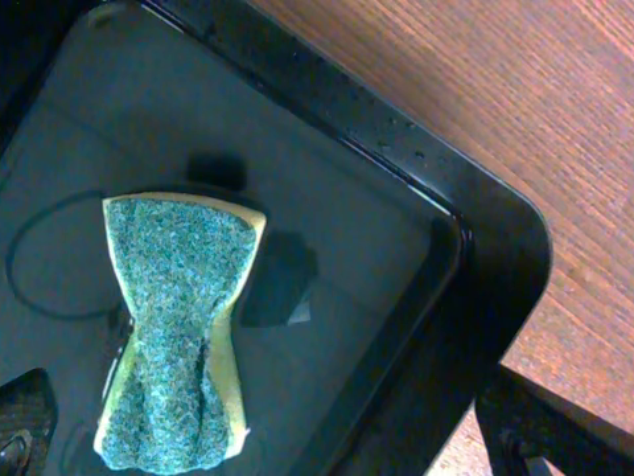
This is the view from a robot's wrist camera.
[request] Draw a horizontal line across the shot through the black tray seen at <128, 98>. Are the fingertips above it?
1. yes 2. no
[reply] 2
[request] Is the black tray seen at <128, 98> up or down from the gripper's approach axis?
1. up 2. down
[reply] 1
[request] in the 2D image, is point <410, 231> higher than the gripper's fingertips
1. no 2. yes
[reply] 2
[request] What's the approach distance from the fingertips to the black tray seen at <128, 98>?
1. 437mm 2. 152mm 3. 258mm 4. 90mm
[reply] 4
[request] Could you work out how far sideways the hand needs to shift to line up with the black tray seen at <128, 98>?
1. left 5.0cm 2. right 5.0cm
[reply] 1
